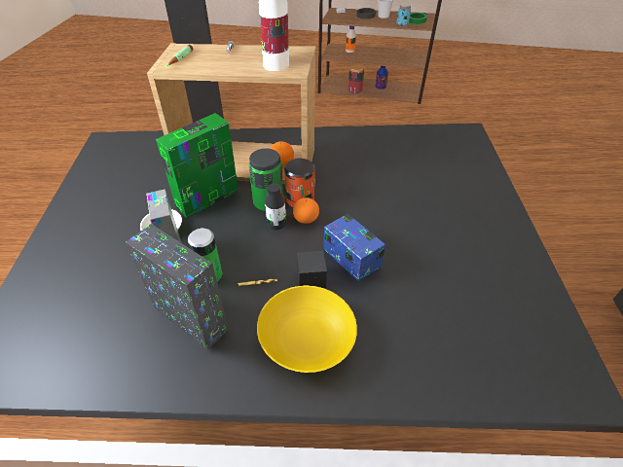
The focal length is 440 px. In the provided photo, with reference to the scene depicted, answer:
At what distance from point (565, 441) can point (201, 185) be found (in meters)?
1.283

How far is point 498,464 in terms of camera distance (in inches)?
16.55

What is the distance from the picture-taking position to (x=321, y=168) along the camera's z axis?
1237 mm

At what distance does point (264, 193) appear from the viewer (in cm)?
106.6

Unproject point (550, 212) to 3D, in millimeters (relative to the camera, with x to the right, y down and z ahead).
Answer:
(1045, -92, 2035)

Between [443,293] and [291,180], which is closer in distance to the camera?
[443,293]

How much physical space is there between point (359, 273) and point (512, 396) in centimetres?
34.9

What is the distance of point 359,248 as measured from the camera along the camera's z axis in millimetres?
931

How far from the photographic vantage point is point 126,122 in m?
2.573

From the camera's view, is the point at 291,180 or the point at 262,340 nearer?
the point at 262,340

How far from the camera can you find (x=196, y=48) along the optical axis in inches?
42.68

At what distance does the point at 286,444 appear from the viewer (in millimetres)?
1327

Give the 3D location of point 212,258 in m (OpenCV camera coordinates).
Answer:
(-0.204, 0.051, 0.893)

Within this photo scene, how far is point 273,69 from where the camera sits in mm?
989

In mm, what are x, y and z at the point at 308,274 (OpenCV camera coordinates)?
(-8, 86, 912)

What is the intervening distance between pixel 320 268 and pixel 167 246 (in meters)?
0.321

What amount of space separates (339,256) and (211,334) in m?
0.328

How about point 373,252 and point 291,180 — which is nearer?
point 373,252

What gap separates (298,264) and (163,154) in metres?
0.404

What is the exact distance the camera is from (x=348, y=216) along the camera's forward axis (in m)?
0.997

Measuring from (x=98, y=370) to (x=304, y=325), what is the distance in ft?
1.333
